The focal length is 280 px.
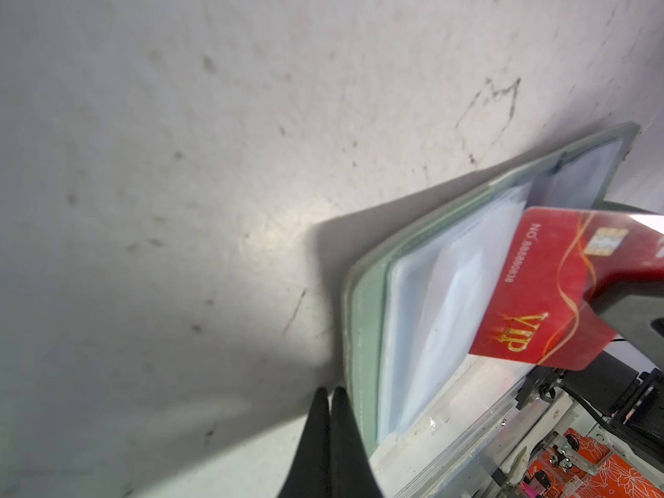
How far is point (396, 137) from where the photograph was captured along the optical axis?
60mm

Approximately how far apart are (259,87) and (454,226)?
0.189 feet

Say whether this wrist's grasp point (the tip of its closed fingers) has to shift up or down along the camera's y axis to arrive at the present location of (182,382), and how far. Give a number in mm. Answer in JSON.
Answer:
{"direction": "up", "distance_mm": 22}

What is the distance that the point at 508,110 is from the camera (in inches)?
2.97

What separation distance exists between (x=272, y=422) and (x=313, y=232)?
0.061 metres

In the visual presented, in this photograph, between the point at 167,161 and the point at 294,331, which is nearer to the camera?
the point at 167,161

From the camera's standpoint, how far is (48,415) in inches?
1.97

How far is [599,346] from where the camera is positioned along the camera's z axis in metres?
0.120

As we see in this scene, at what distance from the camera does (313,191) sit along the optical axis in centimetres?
5.6

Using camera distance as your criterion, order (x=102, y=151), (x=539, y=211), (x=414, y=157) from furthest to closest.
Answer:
(x=539, y=211) > (x=414, y=157) > (x=102, y=151)

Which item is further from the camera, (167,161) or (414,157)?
(414,157)

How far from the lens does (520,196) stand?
0.296ft

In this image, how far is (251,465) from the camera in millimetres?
92

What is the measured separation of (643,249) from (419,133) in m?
0.094

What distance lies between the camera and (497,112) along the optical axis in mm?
73

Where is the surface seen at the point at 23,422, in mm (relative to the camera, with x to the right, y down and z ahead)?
(-53, 28, 48)

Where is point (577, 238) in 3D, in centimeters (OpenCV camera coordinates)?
(8.3, -0.3, 9.4)

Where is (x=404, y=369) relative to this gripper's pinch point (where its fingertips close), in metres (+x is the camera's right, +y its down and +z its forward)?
(0.025, -0.009, 0.003)

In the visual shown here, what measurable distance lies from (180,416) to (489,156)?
0.103 meters

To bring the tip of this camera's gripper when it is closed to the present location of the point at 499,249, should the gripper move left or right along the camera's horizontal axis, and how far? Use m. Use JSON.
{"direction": "right", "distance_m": 0.058}

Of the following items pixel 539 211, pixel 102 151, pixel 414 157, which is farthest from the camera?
pixel 539 211

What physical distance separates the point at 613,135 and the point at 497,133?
2.77 inches

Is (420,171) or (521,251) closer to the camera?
(420,171)

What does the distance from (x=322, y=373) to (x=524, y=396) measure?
36.7 cm

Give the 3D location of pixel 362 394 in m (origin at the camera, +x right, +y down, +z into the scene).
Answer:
(0.010, 0.044, 0.091)

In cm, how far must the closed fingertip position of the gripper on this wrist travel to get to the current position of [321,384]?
1.0

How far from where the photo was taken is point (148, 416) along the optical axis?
0.061 metres
